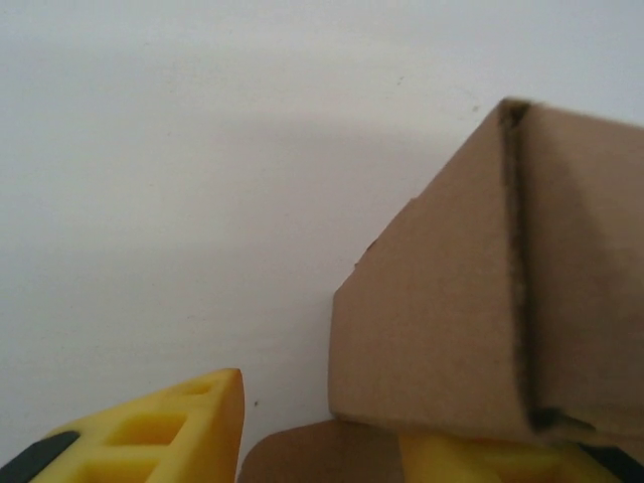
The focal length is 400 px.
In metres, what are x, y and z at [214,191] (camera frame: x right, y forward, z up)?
(-0.038, 0.146, 0.018)

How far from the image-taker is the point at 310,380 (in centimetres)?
12.6

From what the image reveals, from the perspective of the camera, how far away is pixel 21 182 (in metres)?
0.136

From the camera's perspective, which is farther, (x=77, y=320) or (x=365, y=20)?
(x=365, y=20)

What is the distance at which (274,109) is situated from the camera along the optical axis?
165 millimetres

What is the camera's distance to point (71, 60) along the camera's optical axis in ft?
0.519

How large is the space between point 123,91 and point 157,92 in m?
0.013

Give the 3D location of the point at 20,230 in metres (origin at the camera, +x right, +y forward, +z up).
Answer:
(-0.099, 0.129, 0.004)

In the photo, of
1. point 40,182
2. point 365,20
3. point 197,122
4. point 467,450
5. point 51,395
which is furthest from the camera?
point 365,20

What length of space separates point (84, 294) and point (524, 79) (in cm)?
21.8

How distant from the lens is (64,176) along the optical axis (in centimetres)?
13.9

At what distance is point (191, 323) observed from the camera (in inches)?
5.00

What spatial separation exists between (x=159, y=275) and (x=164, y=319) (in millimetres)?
15

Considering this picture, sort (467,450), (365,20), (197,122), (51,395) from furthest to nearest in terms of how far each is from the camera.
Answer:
(365,20)
(197,122)
(51,395)
(467,450)

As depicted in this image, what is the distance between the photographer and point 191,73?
6.52 inches

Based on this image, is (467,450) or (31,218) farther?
(31,218)

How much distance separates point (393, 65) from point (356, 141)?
5.0 cm

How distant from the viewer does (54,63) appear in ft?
0.513

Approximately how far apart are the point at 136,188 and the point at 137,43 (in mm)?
71

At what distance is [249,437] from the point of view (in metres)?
0.117

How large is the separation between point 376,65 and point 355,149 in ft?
0.166

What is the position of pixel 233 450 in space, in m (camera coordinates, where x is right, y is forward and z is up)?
(-0.019, 0.087, -0.046)

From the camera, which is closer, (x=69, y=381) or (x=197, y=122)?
(x=69, y=381)
